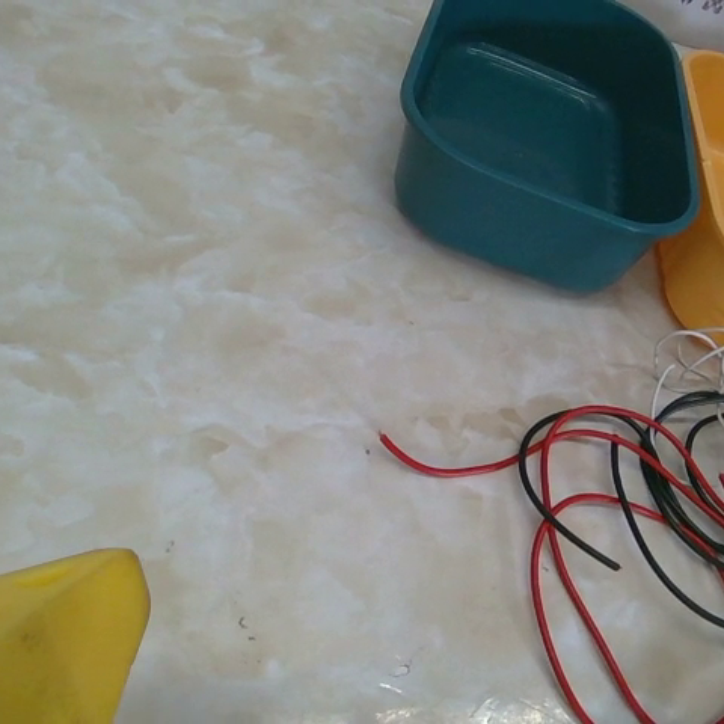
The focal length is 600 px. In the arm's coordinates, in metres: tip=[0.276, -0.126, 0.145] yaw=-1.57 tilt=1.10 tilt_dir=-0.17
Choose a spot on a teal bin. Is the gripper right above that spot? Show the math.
Teal bin: pixel (545, 165)
Going straight down, the gripper lands at: (311, 689)
Error right in the picture ~ 0.111 m
Error up in the picture ~ 0.312 m
Picture right, in the arm's axes = (cos(yaw), sin(yaw)) = (cos(-1.57), sin(-1.57)) = (0.001, -1.000)
Picture up, in the arm's axes = (-sin(yaw), cos(yaw)) = (1.000, 0.001)
Move = error right * picture right + error up * picture up = 0.111 * (0.001, -1.000) + 0.312 * (1.000, 0.001) = (0.312, -0.111) m
Goal = tip + move = (0.276, -0.126) + (0.312, -0.111) = (0.588, -0.237) m
Distance to move = sqrt(0.312**2 + (-0.111)**2) = 0.331 m
Lined up (within 0.02 m)? 0.331 >= 0.02, so no
